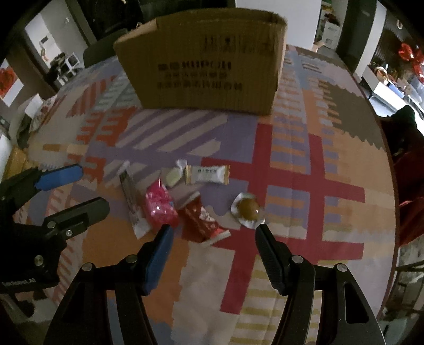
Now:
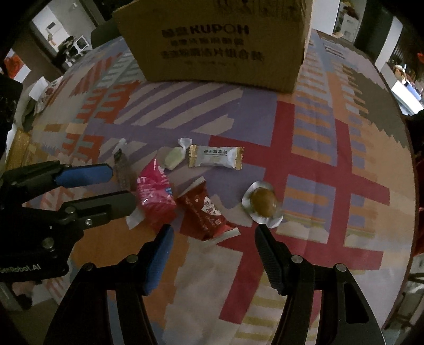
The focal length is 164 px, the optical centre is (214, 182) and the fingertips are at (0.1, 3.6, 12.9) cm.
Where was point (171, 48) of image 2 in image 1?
[166, 80]
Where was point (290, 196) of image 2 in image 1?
[271, 202]
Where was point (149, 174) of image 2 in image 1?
[155, 191]
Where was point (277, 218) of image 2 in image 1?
[260, 220]
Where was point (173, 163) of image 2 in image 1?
[173, 181]
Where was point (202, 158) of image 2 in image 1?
[196, 176]
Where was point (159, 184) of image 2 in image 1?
[164, 199]
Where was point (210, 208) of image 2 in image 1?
[206, 215]
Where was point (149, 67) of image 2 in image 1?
[146, 96]
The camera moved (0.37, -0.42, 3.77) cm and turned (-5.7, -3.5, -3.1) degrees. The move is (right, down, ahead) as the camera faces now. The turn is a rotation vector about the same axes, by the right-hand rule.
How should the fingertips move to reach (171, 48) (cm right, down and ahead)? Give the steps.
Same point in image 1: (166, 80)
Lens distortion: too large to triangulate
Depth ≈ 15.0 cm
Right of the camera ≈ -5.4 cm
Down from the camera ≈ -17.0 cm
From the fingertips = (right, down, depth) - fingertips = (-5.4, -17.0, 15.0) - (0.1, 3.6, 12.9) = (-5.5, -20.6, 2.1) cm
Between the fingers? no
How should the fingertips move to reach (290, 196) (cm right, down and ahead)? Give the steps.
Same point in image 1: (271, 202)
Lens distortion: small
Without the rotation = (271, 202) rotated by (5.7, 3.5, 3.1) degrees = (281, 189)
Parallax in x = 281 - 290 = -9 px, too small to triangulate
Depth ≈ 15.2 cm
Right of the camera ≈ 7.7 cm
Down from the camera ≈ 1.4 cm
From the fingertips = (right, down, depth) - fingertips = (7.7, 1.4, 15.2) - (0.1, 3.6, 12.9) = (7.6, -2.2, 2.3) cm
Between the fingers? no
